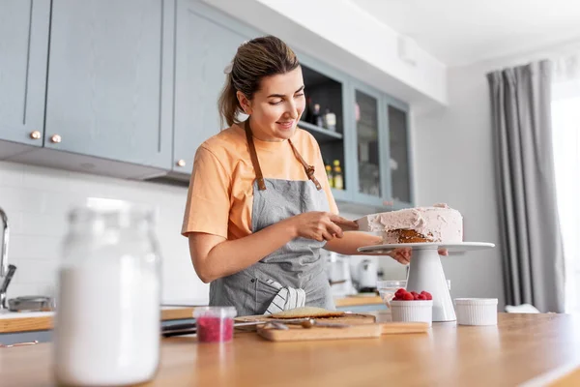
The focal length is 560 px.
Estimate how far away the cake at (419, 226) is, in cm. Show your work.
Endpoints: (357, 225), (462, 225)
Physical span ≈ 26.3 cm
Span in pixels = 462 − 357 = 105 px
Distance from the camera = focal length × physical span ÷ span in pixels = 560 × 26.3 ÷ 105 = 140.3 cm
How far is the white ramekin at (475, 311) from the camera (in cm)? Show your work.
Endpoints: (455, 311), (497, 311)
Physical span ≈ 9.1 cm
Span in pixels = 497 − 455 = 42 px
Distance from the camera = focal length × physical span ÷ span in pixels = 560 × 9.1 ÷ 42 = 121.3 cm
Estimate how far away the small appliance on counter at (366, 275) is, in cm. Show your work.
Endpoints: (368, 258), (368, 292)
Physical span ≈ 22.3 cm
Span in pixels = 292 − 258 = 34 px
Distance from the camera = focal length × physical span ÷ span in pixels = 560 × 22.3 ÷ 34 = 367.3 cm
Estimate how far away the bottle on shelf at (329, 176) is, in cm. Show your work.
Endpoints: (327, 163), (333, 187)
Physical span ≈ 16.0 cm
Span in pixels = √((333 − 327)² + (187 − 163)²) = 25 px
Distance from the camera = focal length × physical span ÷ span in pixels = 560 × 16.0 ÷ 25 = 358.4 cm
